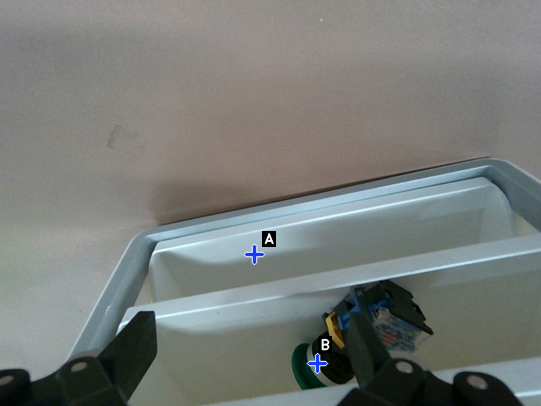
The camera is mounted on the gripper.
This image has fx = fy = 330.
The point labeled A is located 0.093 metres from the end effector's fingertips.
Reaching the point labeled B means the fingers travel 0.036 metres to the right, 0.030 metres down and 0.021 metres forward.
